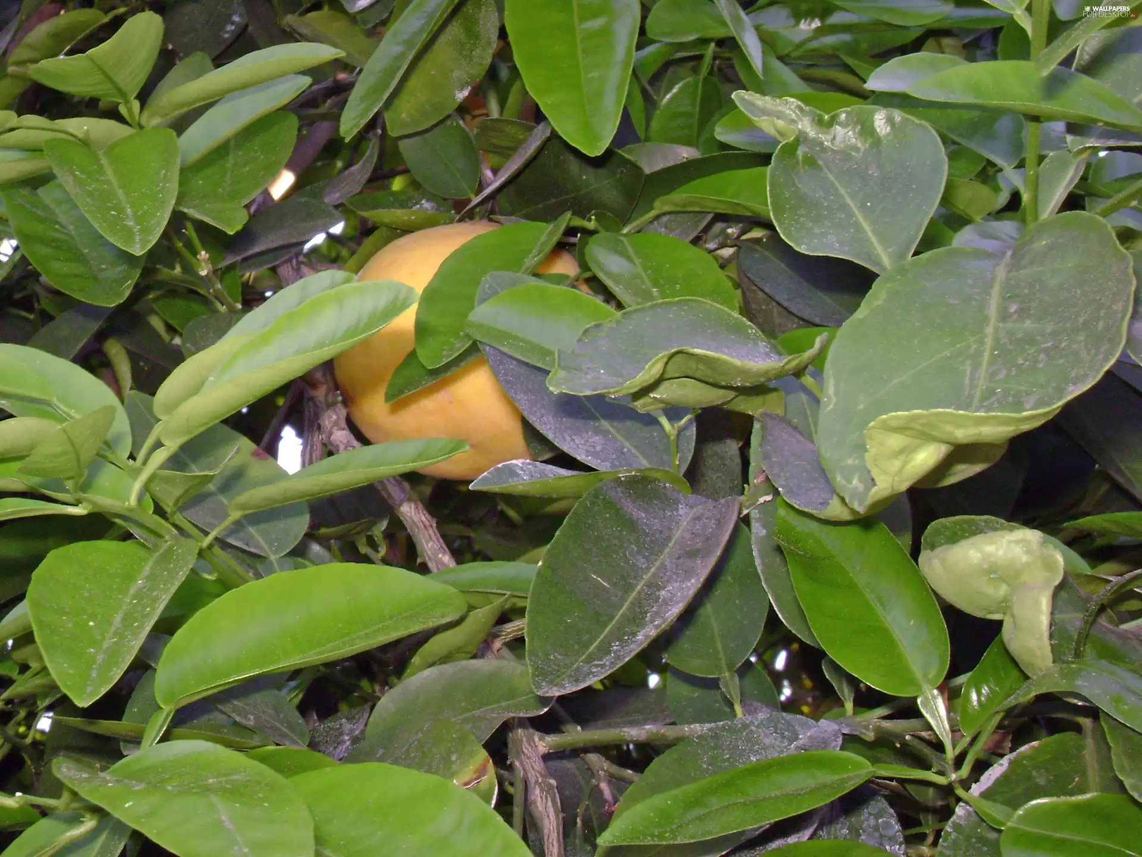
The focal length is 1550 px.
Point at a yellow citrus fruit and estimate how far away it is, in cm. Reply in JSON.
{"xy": [452, 392], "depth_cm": 59.3}
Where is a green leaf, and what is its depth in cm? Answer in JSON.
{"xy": [308, 622], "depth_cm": 47.1}
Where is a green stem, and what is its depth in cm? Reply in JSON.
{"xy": [623, 735], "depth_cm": 52.5}
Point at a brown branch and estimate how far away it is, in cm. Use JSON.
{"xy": [387, 487], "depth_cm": 60.6}
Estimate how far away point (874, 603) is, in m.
0.484
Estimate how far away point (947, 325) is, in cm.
42.4
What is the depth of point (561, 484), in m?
0.493
